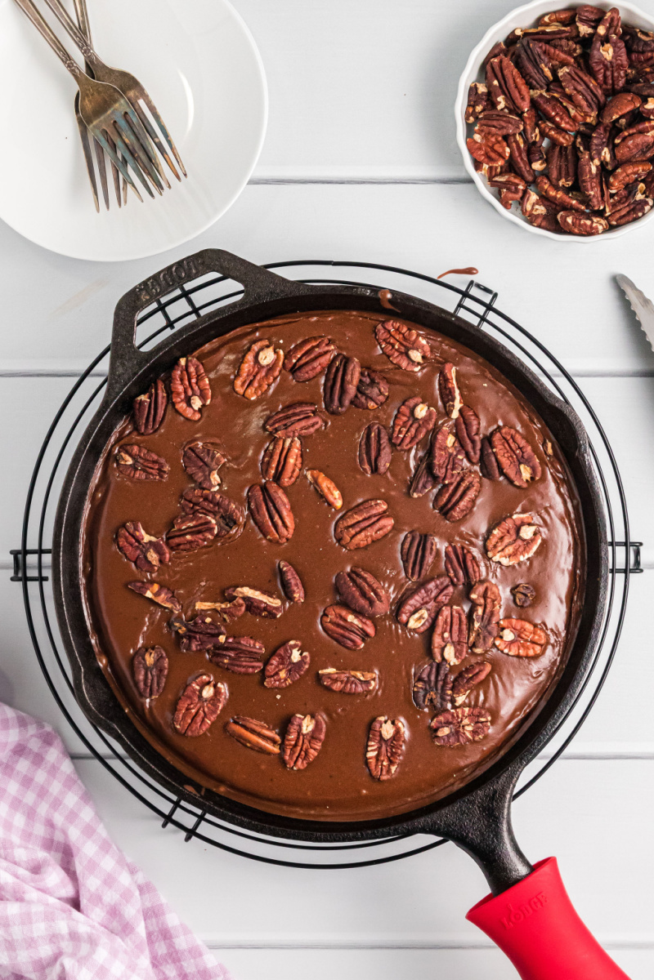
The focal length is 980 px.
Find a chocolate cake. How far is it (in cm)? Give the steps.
Pixel: (333, 564)
Opposite edges: (301, 815), (364, 314)
Size in pixels = √((364 − 301)² + (815 − 314)²) = 505 px
Actual size ≈ 27.3 cm
Distance from the camera = focal length × actual size ÷ size in pixels = 980 × 27.3 ÷ 505 = 53.0 cm
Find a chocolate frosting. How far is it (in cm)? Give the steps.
Pixel: (318, 573)
Opposite edges: (129, 714), (545, 432)
Size in pixels = √((545 − 129)² + (714 − 432)²) = 503 px
Actual size ≈ 27.2 cm
Distance from the camera = focal length × actual size ÷ size in pixels = 980 × 27.2 ÷ 503 = 53.0 cm
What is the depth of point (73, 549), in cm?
53.8
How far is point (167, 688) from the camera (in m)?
0.529
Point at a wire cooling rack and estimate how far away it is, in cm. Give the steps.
Pixel: (75, 426)
Opposite edges: (55, 696), (575, 382)
Size in pixels = √((575 − 55)² + (696 − 382)²) = 607 px
Actual size ≈ 36.9 cm
Distance from the camera = focal length × actual size ÷ size in pixels = 980 × 36.9 ÷ 607 = 59.6 cm
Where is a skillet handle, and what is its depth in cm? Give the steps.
Pixel: (173, 280)
Opposite edges: (111, 345), (260, 266)
Size in pixels = √((260 − 111)² + (345 − 266)²) = 169 px
Actual size ≈ 8.9 cm
Distance from the camera = focal length × actual size ÷ size in pixels = 980 × 8.9 ÷ 169 = 51.6 cm
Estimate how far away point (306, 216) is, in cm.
59.9
